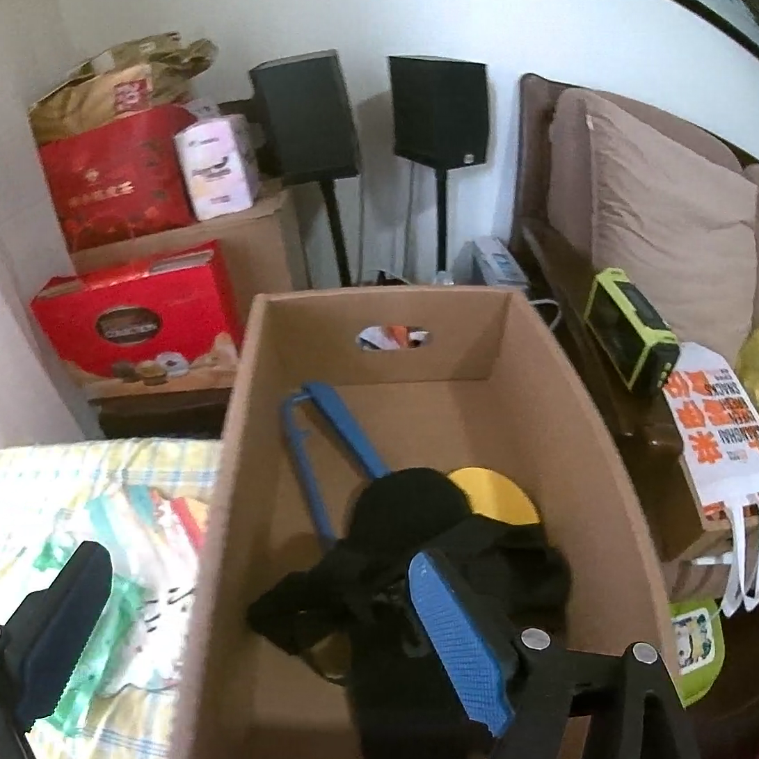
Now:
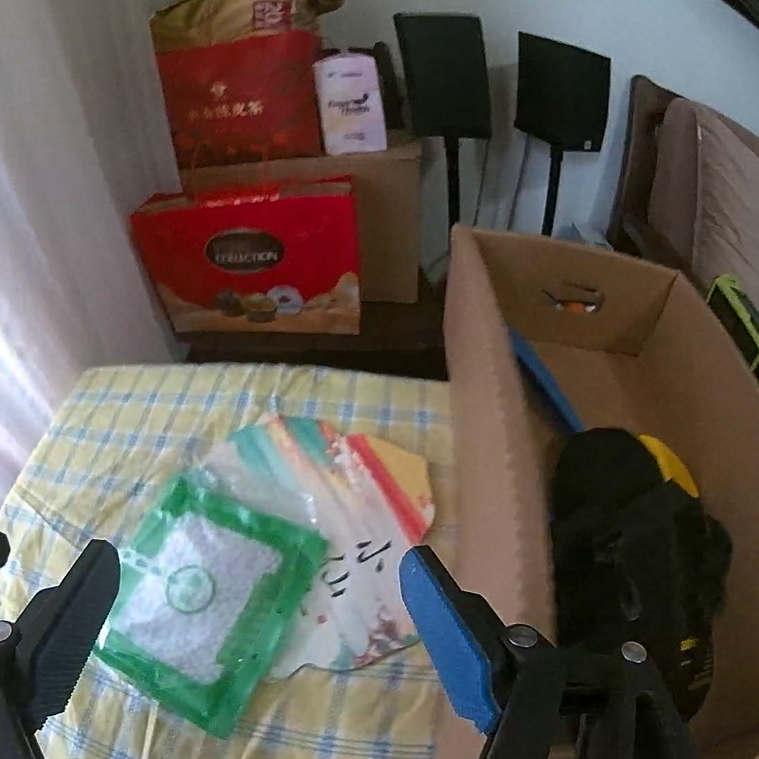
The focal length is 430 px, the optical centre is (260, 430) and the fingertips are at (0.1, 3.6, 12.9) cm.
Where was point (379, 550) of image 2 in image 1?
[184, 595]
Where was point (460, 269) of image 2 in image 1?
[252, 341]
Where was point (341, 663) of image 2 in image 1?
[153, 684]
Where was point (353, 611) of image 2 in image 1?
[162, 643]
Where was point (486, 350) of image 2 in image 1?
[237, 422]
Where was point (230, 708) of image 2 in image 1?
[75, 715]
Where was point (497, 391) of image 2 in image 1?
[234, 462]
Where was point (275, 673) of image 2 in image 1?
[106, 689]
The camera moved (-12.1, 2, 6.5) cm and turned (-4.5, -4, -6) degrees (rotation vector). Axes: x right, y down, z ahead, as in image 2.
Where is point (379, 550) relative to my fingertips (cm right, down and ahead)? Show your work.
Match in image 1: (184, 595)
Lens distortion: too large to triangulate
Depth by eye: about 25.3 cm
Right of the camera: about 7.4 cm
Down from the camera: about 7.5 cm
Offset = (right, down, depth) - fingertips = (7.4, 7.5, 25.3) - (0.1, 3.6, 12.9) = (7.3, 3.9, 12.4) cm
Would the fingertips close on that exact spot? no
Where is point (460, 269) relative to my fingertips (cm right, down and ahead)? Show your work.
Match in image 1: (252, 341)
Lens distortion: too large to triangulate
Depth by eye: about 27.6 cm
Right of the camera: about 14.8 cm
Down from the camera: about -11.9 cm
Offset = (right, down, depth) - fingertips = (14.8, -11.9, 27.6) - (0.1, 3.6, 12.9) = (14.7, -15.5, 14.7) cm
Would the fingertips close on that exact spot? no
